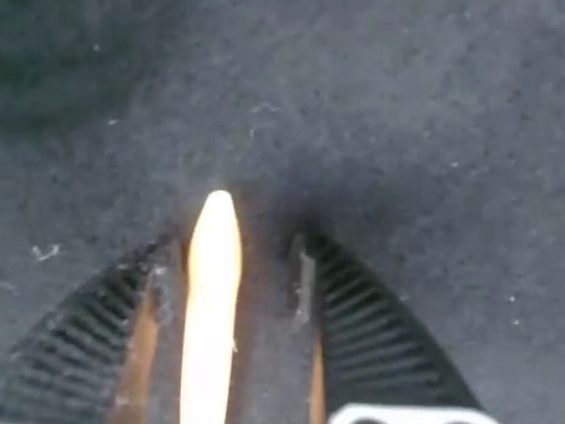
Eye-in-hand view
> Which one is less deep in the scene, the surface at x=544, y=304 or the surface at x=329, y=77?
surface at x=329, y=77
> Less than 42 millimetres between the lens and the surface at x=509, y=66?
no
> quick check: the surface at x=225, y=20 or the surface at x=181, y=375 closer to cam?
surface at x=225, y=20
> What's the distance to the surface at x=373, y=11 from the camera position? [mm] No need to be exact.
93
> How far away does the surface at x=85, y=276 sit from the point where this was shot? [mm] No need to be exact.
122
> What's the 3D distance the surface at x=329, y=77 to the surface at x=544, y=304? [mm] No need to be exact.
71
